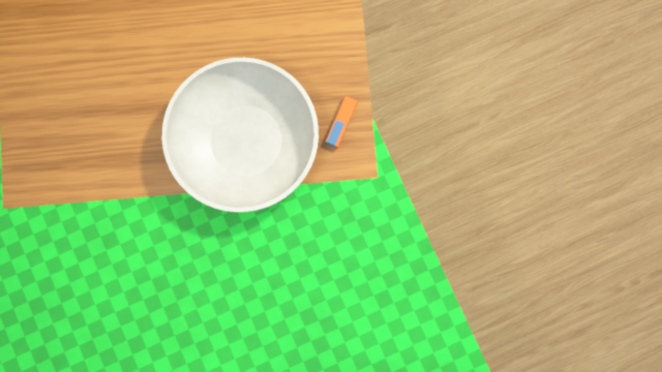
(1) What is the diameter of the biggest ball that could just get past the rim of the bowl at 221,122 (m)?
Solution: Approximately 0.17 m
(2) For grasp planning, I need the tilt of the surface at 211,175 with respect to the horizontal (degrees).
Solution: Approximately 29 deg
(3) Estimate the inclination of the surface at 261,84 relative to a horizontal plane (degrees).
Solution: Approximately 38 deg
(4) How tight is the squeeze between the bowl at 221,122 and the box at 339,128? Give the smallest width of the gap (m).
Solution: Approximately 0.02 m
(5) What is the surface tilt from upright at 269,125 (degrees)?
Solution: Approximately 90 deg
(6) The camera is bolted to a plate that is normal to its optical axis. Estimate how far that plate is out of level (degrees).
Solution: Approximately 5 deg
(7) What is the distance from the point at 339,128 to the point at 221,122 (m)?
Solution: Approximately 0.14 m
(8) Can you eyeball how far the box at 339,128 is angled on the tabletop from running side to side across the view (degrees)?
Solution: Approximately 67 deg
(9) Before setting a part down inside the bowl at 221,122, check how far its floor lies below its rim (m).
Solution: Approximately 0.05 m
